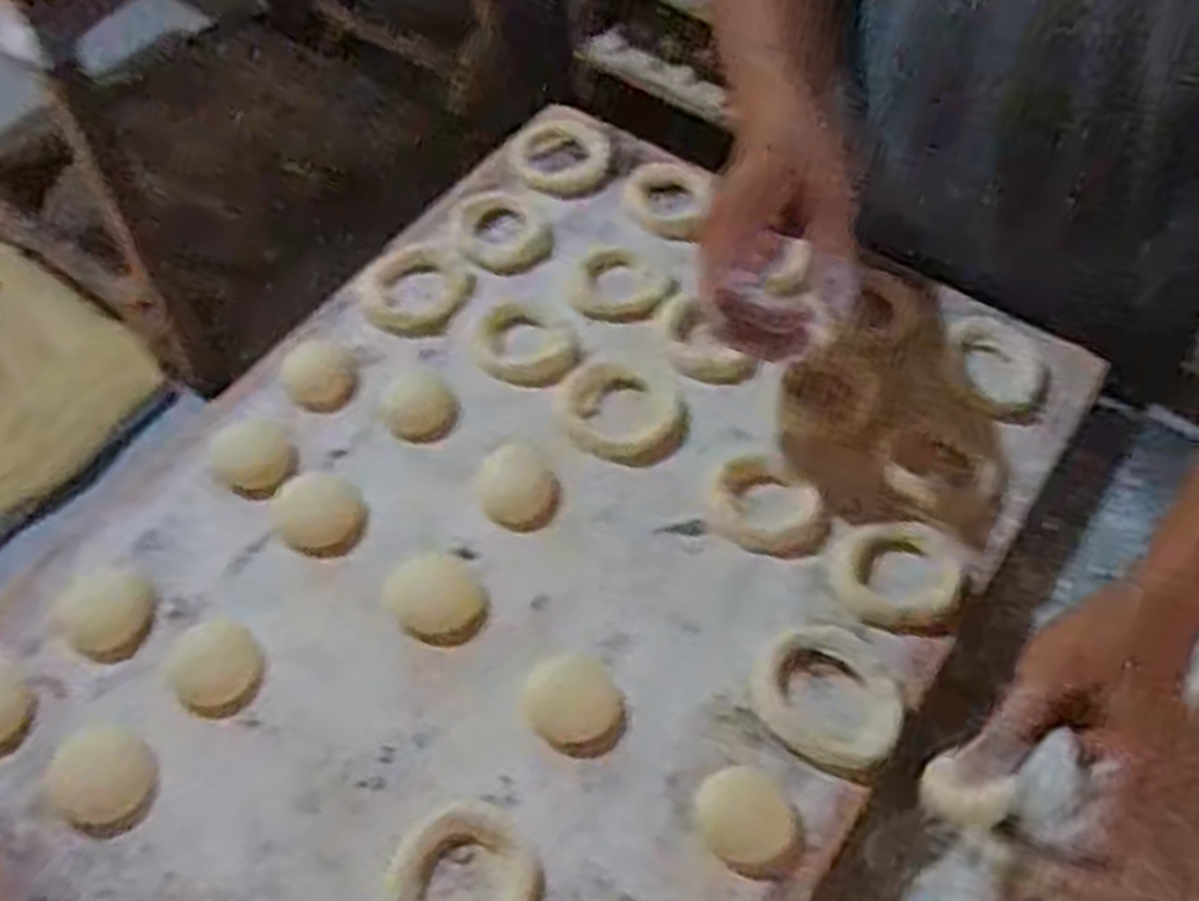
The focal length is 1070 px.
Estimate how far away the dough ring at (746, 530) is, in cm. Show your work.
Endpoints: (706, 517), (829, 518)
Actual size ≈ 6.8 cm
Size in the image = √((829 - 706)² + (518 - 517)²) = 123 px
Depth = focal length × actual size / size in the image = 1070 × 6.8 / 123 = 59.2 cm
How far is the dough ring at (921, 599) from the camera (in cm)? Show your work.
Endpoints: (828, 578), (969, 578)
Actual size ≈ 7.4 cm
Size in the image = 969 - 828 = 141 px
Depth = focal length × actual size / size in the image = 1070 × 7.4 / 141 = 56.2 cm
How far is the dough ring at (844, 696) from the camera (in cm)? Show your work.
Endpoints: (771, 641), (889, 758)
Actual size ≈ 8.2 cm
Size in the image = √((889 - 771)² + (758 - 641)²) = 166 px
Depth = focal length × actual size / size in the image = 1070 × 8.2 / 166 = 52.9 cm
